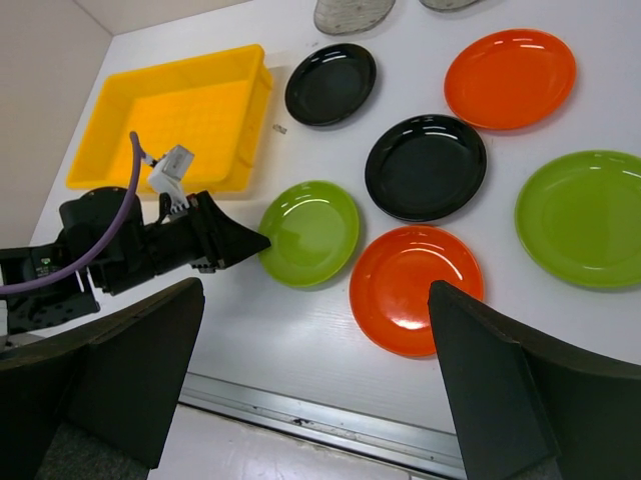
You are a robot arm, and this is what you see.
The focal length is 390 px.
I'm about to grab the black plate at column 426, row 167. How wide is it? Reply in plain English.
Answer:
That'd be about 14.8 cm.
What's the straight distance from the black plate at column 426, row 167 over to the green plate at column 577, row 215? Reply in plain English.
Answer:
Roughly 17.8 cm.
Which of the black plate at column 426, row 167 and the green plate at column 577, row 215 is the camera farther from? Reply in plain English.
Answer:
Farther: the black plate
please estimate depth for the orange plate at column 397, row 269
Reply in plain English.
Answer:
Roughly 47.4 cm.
